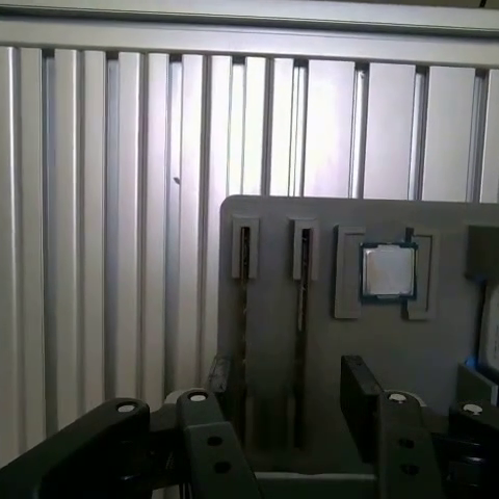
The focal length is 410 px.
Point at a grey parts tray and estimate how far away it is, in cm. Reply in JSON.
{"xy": [414, 342], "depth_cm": 26.9}
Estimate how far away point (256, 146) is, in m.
0.26
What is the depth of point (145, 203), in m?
0.26
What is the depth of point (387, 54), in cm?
26.0
